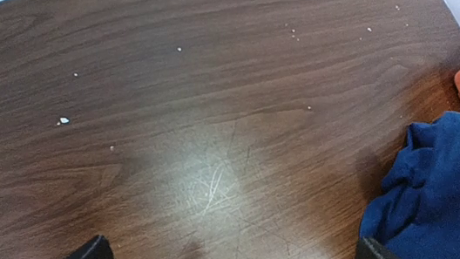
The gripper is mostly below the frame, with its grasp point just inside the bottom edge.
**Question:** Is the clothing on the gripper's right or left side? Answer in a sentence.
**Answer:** In the photo, the clothing is found to the right of the gripper.

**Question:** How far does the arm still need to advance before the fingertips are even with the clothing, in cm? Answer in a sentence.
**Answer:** The approach-axis offset between the TCP and the clothing is 9.4 cm.

